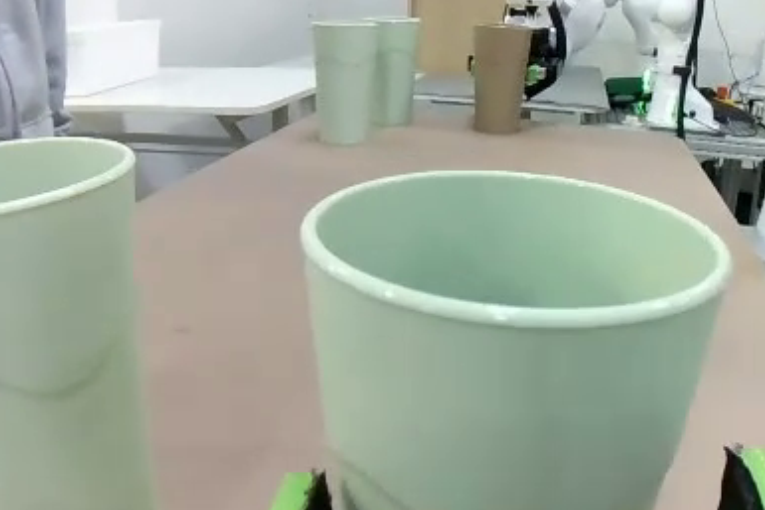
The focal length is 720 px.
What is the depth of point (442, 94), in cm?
209.5
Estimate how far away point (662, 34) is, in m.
2.041
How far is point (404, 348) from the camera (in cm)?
11.5
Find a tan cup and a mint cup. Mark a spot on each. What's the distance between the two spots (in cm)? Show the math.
Tan cup: at (501, 46), depth: about 98.9 cm
Mint cup: at (511, 320), depth: about 10.8 cm
Difference in the image plane: about 35.2 cm
Depth difference = 98.9 - 10.8 = 88.1 cm
Distance = sqrt(difference in the image plane^2 + depth difference^2) = sqrt(35.2^2 + 88.1^2) = 94.9 cm
